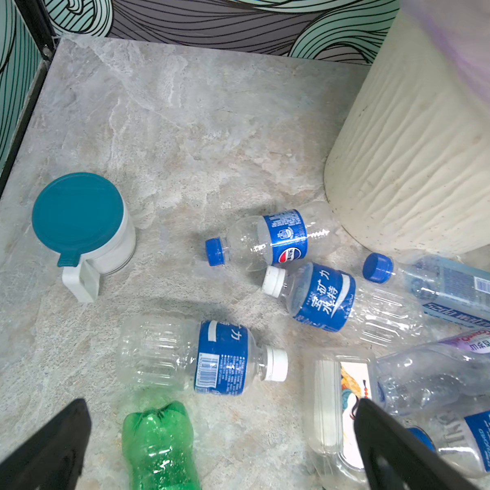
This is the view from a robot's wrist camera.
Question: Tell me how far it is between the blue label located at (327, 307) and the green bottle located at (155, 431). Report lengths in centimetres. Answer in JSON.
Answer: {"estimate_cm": 19.3}

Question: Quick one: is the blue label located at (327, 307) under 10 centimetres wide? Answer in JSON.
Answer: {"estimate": true}

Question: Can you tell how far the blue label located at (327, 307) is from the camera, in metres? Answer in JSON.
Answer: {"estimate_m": 0.280}

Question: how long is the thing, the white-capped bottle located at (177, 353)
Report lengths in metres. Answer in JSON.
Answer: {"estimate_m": 0.168}

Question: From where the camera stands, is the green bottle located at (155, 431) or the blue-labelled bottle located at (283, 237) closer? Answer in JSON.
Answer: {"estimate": "green bottle"}

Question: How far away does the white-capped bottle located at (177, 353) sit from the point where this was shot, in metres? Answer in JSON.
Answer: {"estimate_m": 0.259}

